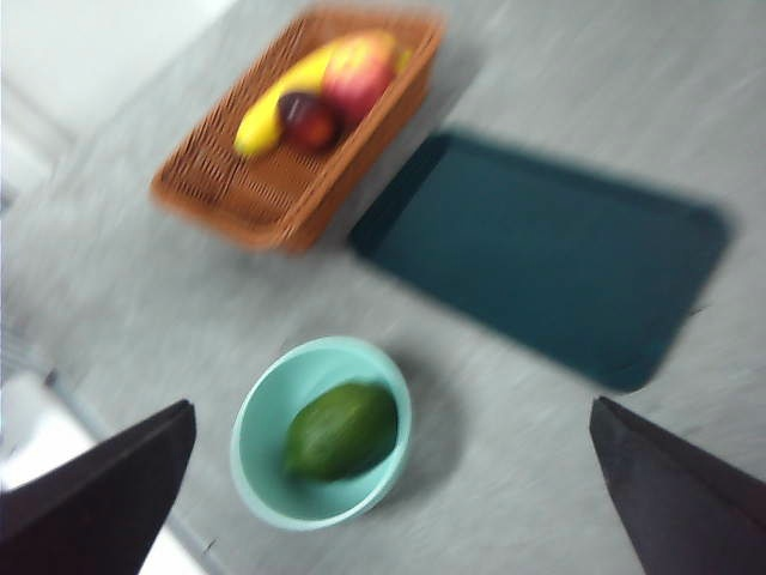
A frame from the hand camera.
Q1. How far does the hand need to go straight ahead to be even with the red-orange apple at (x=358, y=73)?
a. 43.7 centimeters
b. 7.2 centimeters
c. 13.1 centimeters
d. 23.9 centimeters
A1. a

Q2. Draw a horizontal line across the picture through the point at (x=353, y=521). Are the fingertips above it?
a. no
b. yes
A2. b

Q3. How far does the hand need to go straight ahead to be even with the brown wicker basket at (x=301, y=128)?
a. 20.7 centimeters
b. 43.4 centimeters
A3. b

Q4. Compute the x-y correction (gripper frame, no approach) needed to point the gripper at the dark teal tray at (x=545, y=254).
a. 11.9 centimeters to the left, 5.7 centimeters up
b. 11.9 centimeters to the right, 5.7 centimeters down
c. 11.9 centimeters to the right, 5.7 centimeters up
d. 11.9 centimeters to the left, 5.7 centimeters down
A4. b

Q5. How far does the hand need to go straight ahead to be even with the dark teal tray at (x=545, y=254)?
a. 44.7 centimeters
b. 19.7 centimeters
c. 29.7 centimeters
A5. c

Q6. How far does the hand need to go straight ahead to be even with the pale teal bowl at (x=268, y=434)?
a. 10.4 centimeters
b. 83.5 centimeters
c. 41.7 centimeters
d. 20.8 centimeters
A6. d

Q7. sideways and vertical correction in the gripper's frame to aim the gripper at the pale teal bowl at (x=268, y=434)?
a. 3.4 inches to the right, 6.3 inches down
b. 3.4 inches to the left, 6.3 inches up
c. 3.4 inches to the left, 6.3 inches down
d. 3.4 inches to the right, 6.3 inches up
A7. c

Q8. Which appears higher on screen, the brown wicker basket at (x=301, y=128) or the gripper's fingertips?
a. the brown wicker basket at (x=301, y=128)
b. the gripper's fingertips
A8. a

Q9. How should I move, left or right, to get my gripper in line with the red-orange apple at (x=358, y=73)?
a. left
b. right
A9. a

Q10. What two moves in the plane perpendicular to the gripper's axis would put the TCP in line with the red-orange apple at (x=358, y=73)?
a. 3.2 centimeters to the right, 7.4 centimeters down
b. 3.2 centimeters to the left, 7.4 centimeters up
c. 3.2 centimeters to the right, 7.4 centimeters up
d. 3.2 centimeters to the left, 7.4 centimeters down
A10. b

